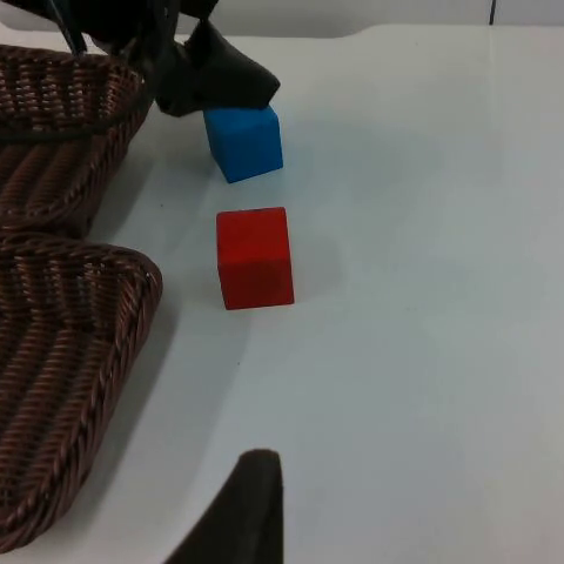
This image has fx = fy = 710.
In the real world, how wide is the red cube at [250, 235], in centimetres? My estimate is 4.7 cm.
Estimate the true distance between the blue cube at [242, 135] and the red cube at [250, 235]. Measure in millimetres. About 113 mm, straight-line.
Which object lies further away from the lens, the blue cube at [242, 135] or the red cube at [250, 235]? It's the blue cube.
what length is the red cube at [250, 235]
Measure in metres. around 0.066 m
